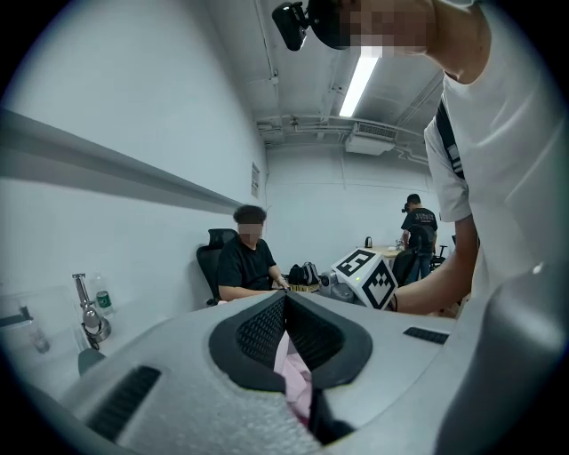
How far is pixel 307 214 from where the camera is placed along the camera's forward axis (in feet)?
8.167

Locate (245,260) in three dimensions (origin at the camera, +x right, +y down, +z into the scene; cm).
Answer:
(-28.5, 26.8, 96.1)

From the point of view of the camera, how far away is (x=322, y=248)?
2.460 m

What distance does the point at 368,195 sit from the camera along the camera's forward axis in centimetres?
236.3

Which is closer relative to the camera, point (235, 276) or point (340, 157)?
point (235, 276)

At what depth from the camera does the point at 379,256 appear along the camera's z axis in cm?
15.5

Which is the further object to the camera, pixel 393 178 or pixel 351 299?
pixel 393 178

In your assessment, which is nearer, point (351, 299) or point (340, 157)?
point (351, 299)

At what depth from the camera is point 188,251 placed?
0.920 m

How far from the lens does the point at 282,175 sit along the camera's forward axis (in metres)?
2.537

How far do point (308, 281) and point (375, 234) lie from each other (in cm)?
161.2

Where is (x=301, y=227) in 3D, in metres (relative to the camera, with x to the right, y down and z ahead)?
(0.338, 0.036, 2.499)

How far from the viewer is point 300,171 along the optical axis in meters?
2.503

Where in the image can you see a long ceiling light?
[359,81]

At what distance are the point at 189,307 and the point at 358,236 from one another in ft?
8.945

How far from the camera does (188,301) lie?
848 millimetres

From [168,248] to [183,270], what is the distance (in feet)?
0.742

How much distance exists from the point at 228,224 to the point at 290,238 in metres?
1.288
